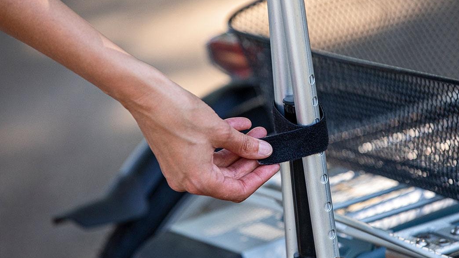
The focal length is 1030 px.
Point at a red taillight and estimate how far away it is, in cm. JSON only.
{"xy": [229, 55], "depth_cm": 159.0}
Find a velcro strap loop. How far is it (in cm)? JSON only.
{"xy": [295, 139], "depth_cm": 89.0}
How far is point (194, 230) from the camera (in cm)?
132.4
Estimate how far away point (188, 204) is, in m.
1.46
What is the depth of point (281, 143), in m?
0.90
